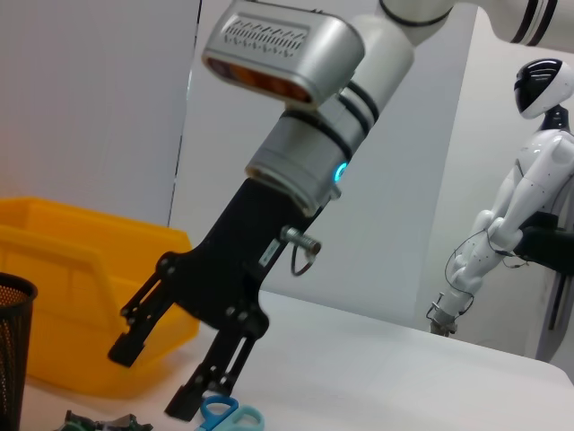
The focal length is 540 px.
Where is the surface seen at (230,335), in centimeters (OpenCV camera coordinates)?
(-3.2, 7.4, 34.3)

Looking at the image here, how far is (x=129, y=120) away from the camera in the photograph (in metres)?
0.732

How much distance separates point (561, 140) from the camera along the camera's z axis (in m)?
1.771

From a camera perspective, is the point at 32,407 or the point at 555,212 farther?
the point at 555,212

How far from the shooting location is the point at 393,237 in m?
0.803

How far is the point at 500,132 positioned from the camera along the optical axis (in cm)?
247.5

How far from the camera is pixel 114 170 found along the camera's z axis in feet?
2.361

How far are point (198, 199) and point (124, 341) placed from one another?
509 millimetres

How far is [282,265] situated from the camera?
842 millimetres

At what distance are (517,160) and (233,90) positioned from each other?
1.525 m

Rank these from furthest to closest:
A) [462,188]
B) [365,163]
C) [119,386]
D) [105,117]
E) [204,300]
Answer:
1. [462,188]
2. [365,163]
3. [105,117]
4. [119,386]
5. [204,300]

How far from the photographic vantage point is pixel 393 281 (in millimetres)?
811

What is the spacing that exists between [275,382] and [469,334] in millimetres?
2291

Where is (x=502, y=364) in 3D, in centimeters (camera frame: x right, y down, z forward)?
(27.6, 18.3, 68.9)

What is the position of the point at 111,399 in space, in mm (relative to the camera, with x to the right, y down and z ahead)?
(-134, 144, 436)

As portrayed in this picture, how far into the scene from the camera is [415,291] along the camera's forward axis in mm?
807

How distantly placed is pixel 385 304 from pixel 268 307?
18.4cm

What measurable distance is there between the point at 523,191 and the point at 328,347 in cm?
143.8

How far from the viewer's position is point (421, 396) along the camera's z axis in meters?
0.547

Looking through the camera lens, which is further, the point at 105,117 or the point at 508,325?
the point at 508,325

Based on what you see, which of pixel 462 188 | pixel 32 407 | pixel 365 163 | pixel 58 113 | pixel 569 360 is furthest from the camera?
pixel 462 188

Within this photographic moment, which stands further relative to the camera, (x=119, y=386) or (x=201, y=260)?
(x=119, y=386)

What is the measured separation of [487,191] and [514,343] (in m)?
0.713
